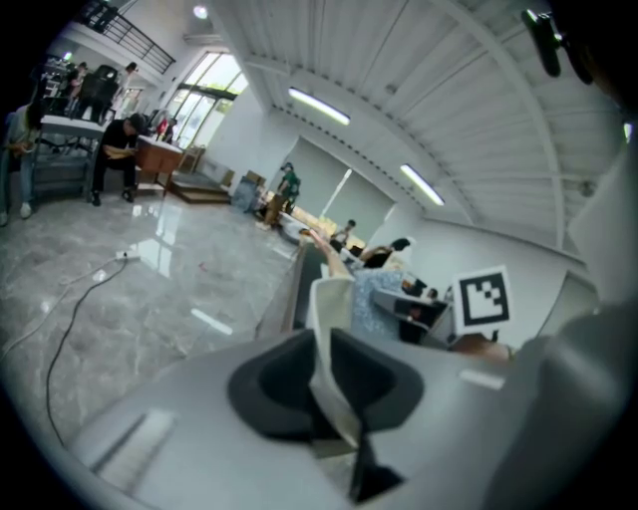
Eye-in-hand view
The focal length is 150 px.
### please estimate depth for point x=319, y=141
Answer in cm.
around 337.4 cm

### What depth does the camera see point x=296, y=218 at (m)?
around 3.939 m

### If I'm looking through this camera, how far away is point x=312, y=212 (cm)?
around 394.1 cm

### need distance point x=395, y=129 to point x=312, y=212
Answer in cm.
around 267.1 cm

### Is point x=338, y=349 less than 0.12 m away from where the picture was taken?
yes

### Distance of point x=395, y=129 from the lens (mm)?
around 1828 mm

